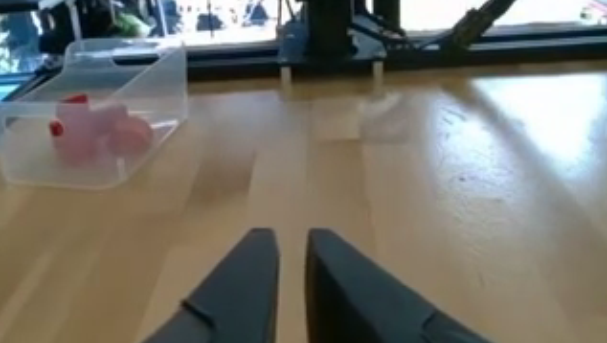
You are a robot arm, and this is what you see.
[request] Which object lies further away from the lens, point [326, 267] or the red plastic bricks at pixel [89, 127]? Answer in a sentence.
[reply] Seen from the camera, of point [326, 267] and the red plastic bricks at pixel [89, 127] the further one is the red plastic bricks at pixel [89, 127].
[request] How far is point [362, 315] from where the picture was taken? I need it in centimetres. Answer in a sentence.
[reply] In this image, the depth of point [362, 315] is roughly 7.3 centimetres.
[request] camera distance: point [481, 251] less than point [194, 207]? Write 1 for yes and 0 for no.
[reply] 1
